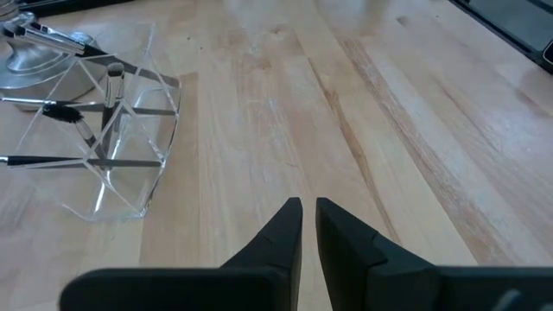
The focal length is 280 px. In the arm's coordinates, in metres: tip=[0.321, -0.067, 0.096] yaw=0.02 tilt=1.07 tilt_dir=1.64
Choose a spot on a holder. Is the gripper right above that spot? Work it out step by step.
Holder: pixel (104, 193)
Where the gripper would land: (308, 288)
Error right in the picture ≈ -0.180 m
Error up in the picture ≈ 0.086 m
Picture right, in the arm's axes = (cos(yaw), sin(yaw)) = (cos(0.02), sin(0.02)) = (1.000, 0.020)
Picture up, in the arm's axes = (-sin(yaw), cos(yaw)) = (-0.020, 1.000)
Move = error right · picture right + error up · picture up = -0.180 · (1.000, 0.020) + 0.086 · (-0.020, 1.000) = (-0.182, 0.082) m
Goal = tip + move = (0.321, -0.067) + (-0.182, 0.082) = (0.139, 0.015) m
Length of the move = √((-0.182)² + 0.082²) = 0.200 m
Lined up (within 0.02 m)? 0.200 ≥ 0.02, so no
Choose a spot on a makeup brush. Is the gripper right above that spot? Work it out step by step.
Makeup brush: pixel (64, 113)
Where the gripper would land: (308, 288)
Error right in the picture ≈ -0.116 m
Error up in the picture ≈ 0.049 m
Picture right, in the arm's axes = (cos(yaw), sin(yaw)) = (cos(0.02), sin(0.02)) = (1.000, 0.020)
Picture up, in the arm's axes = (-sin(yaw), cos(yaw)) = (-0.020, 1.000)
Move = error right · picture right + error up · picture up = -0.116 · (1.000, 0.020) + 0.049 · (-0.020, 1.000) = (-0.117, 0.047) m
Goal = tip + move = (0.321, -0.067) + (-0.117, 0.047) = (0.204, -0.020) m
Length of the move = √((-0.117)² + 0.047²) = 0.126 m
Lined up (within 0.02 m)? 0.126 ≥ 0.02, so no
